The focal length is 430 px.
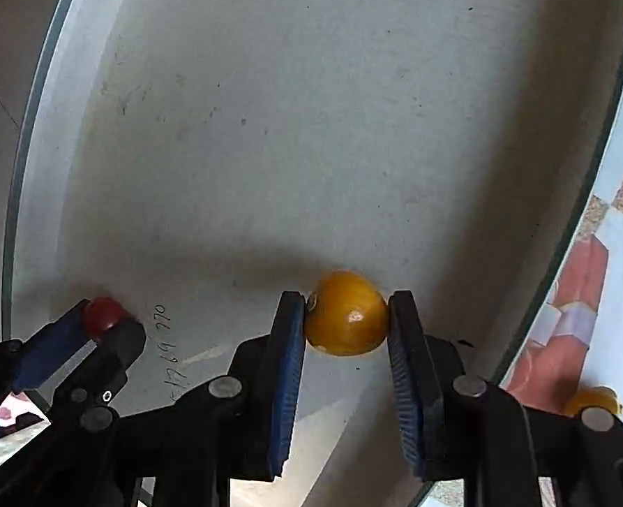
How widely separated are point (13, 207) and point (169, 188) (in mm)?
87

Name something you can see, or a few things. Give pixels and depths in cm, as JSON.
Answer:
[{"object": "red tomato", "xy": [104, 313], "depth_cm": 17.3}, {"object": "yellow tomato", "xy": [346, 313], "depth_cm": 11.1}]

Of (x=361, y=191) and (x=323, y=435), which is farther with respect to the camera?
(x=323, y=435)

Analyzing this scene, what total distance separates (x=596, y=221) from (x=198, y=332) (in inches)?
6.10

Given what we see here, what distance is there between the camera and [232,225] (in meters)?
0.159

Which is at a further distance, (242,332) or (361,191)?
(242,332)

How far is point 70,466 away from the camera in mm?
58

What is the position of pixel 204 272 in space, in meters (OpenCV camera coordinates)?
(-0.042, 0.008, 0.167)

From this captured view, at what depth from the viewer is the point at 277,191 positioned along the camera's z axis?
0.493 ft

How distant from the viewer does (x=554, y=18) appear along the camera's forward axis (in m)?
0.108

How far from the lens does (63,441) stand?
0.207 feet

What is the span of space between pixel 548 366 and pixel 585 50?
4.25 inches

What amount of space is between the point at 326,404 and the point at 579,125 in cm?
13.3

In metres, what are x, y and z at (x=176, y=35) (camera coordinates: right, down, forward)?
(-0.059, -0.089, 0.157)

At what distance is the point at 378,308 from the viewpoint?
0.373 ft

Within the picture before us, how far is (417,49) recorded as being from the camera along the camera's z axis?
0.412 feet

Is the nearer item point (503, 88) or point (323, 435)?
point (503, 88)

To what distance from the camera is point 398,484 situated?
15.4 centimetres
